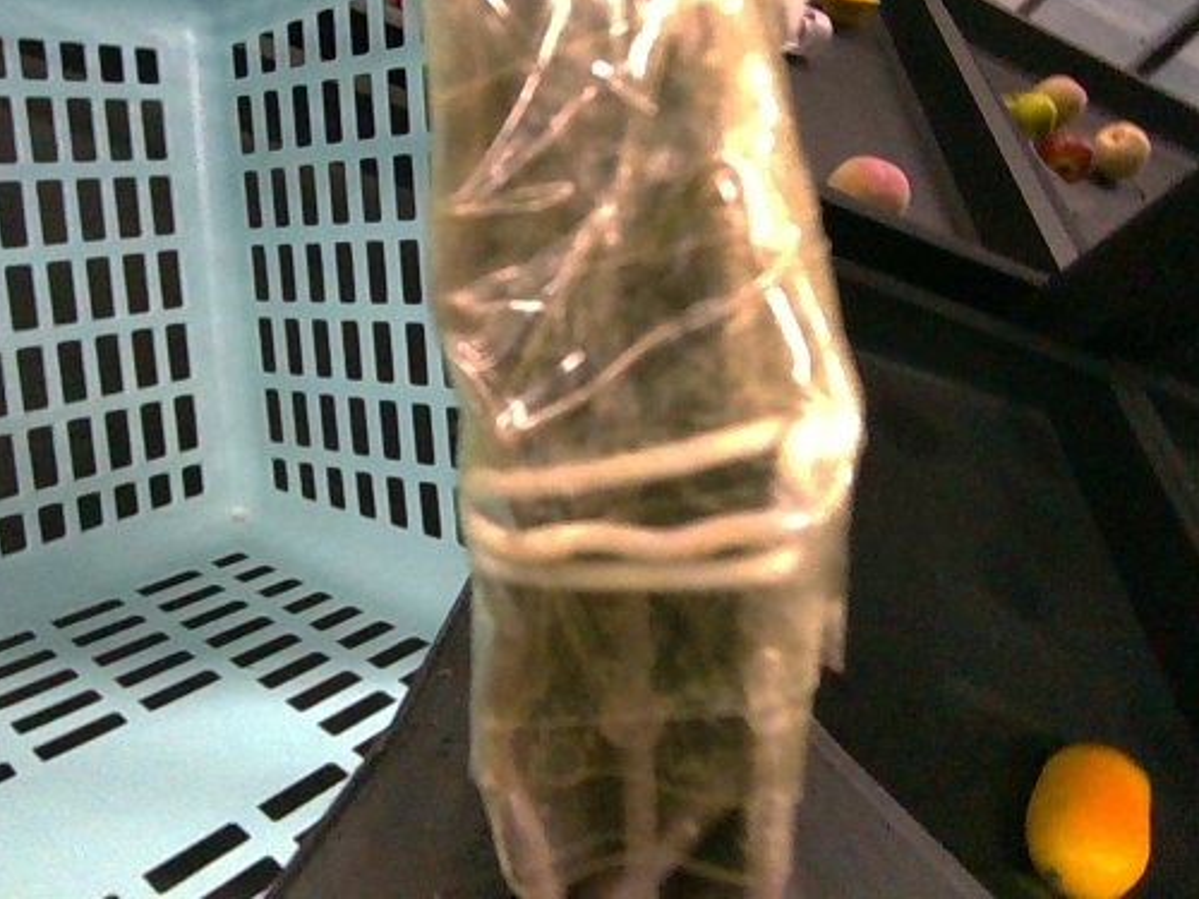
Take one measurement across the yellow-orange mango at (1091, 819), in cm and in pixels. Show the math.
Actual size ~ 7.6 cm
Edges: (1025, 819), (1152, 819)
Apparent size = 1152 - 1025 = 127 px
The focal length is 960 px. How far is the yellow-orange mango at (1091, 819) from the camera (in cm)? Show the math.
Distance = focal length * actual size / apparent size = 960 * 7.6 / 127 = 57.4 cm
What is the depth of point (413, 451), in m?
0.305
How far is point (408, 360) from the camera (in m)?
0.301
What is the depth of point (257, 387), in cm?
35.3
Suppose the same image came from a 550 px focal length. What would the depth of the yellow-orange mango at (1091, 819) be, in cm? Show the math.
Distance = focal length * actual size / apparent size = 550 * 7.6 / 127 = 32.9 cm
